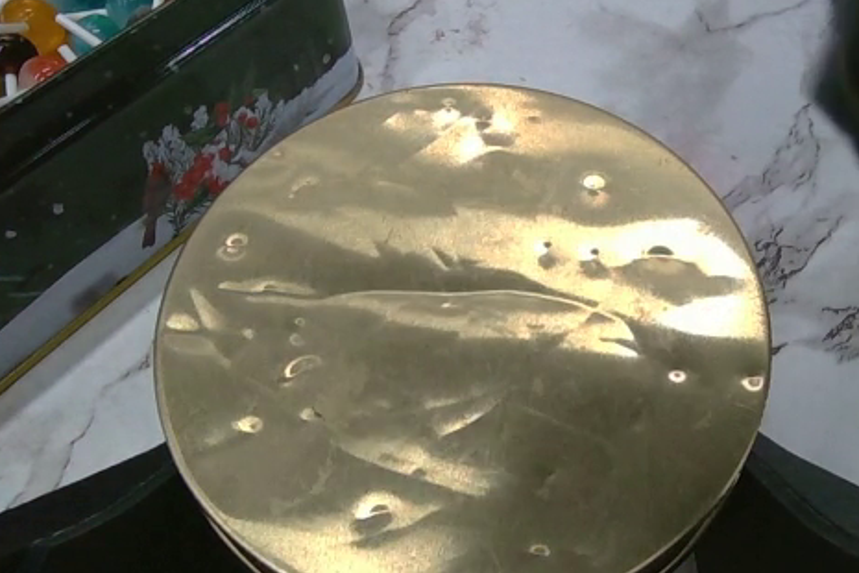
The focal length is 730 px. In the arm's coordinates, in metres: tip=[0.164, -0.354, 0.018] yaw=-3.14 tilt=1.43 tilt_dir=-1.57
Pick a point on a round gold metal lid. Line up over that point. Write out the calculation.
Round gold metal lid: at (464, 352)
Spot straight below the gripper: (477, 411)
Gap right in the picture ≈ 0.000 m
Gap up in the picture ≈ -0.018 m, after correcting for the viewing angle (in raw pixels, the point is above the landing spot)
Picture right, in the arm's axes = (cos(yaw), sin(yaw)) = (cos(-3.14), sin(-3.14)) = (-1.000, -0.002)
Picture up, in the arm's axes = (-sin(yaw), cos(yaw)) = (0.002, -1.000)
Move = gap right × picture right + gap up × picture up = 0.000 × (-1.000, -0.002) + (-0.018) × (0.002, -1.000) = (0.000, 0.018) m
New position = tip + move = (0.164, -0.354) + (0.000, 0.018) = (0.164, -0.336) m
Length of the move = √(0.000² + 0.018²) = 0.018 m
Lined up already (within 0.02 m)? 0.018 < 0.02, so yes
